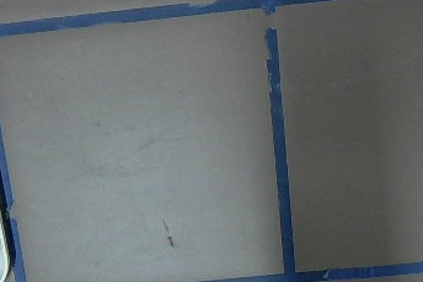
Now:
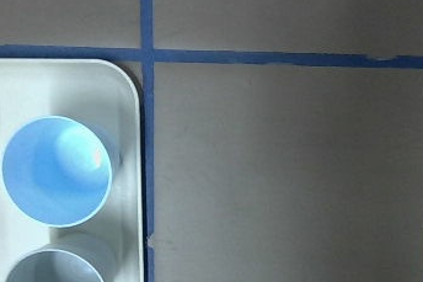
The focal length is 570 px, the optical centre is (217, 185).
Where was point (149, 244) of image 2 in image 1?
[11, 215]
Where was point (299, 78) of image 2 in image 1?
[126, 35]
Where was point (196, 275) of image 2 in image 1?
[61, 239]
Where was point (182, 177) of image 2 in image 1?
[31, 146]
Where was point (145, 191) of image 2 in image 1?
out of view
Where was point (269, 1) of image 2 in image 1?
out of view
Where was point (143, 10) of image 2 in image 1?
out of view
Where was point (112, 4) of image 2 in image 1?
out of view
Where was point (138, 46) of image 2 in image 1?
out of view
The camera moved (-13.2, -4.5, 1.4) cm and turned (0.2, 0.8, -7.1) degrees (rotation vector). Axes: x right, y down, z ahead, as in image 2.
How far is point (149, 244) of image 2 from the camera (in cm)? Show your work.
Same point in image 1: (11, 215)
Lens distortion: small
Without the rotation = (11, 215) rotated by (-0.2, -0.8, 7.1) degrees = (0, 191)
Parallax in x = 0 − 149 = -149 px
Pixels from centre = 0 − 217 = -217 px
Depth = (focal length × move right − pixels from centre × move ahead) / parallax = (570 × (-13.2) − (-217) × 1.4) / (-149) = (-7524 − (-303.8)) / (-149) = -7220.2 / (-149) = 48.5 cm
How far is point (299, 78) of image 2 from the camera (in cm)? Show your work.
Same point in image 1: (126, 35)
Lens distortion: small
Without the rotation = (126, 35) rotated by (-0.2, -0.8, 7.1) degrees = (137, 26)
Parallax in x = 137 − 299 = -162 px
Pixels from centre = 137 − 217 = -80 px
Depth = (focal length × move right − pixels from centre × move ahead) / parallax = (570 × (-13.2) − (-80) × 1.4) / (-162) = (-7524 − (-112)) / (-162) = -7412 / (-162) = 45.8 cm
